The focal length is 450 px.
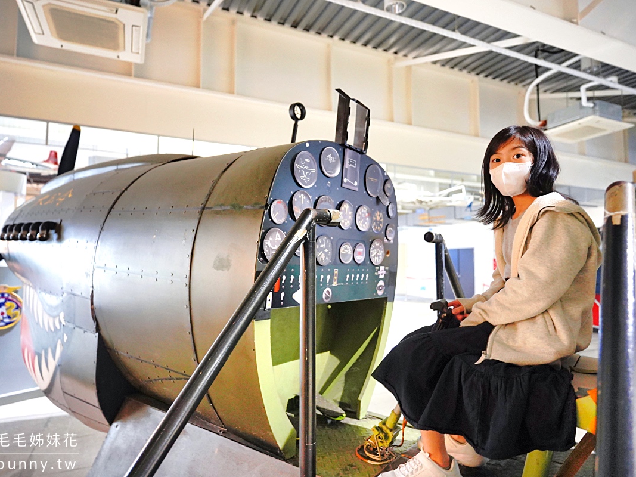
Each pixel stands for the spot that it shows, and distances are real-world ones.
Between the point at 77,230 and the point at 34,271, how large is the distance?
764 millimetres

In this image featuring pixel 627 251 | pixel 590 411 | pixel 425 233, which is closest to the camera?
pixel 627 251

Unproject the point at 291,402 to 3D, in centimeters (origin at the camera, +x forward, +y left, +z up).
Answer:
(264, 16, -97)

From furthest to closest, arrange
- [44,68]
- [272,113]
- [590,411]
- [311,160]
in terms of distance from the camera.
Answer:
[272,113]
[44,68]
[311,160]
[590,411]

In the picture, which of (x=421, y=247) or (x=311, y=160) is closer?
(x=311, y=160)

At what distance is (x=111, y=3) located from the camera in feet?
11.2

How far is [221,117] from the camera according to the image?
586 centimetres

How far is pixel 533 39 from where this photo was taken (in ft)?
14.8

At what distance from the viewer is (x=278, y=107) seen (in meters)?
6.16

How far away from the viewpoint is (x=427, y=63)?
23.5ft

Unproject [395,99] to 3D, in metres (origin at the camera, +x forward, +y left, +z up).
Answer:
(7.04, -1.22, 2.19)

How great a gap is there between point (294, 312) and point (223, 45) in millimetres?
4614

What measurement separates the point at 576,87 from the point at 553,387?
27.4ft

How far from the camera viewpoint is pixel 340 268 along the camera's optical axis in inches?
93.9

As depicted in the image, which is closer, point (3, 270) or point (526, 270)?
point (526, 270)

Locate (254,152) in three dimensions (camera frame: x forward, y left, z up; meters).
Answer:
(2.18, 0.31, 0.42)

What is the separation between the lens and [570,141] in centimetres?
747

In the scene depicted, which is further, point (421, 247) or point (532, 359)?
point (421, 247)

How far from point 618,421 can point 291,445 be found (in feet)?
4.74

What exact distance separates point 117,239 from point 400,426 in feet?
6.27

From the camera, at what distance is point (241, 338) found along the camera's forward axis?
75.0 inches

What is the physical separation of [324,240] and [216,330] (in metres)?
0.70

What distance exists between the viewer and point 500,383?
1.44 meters
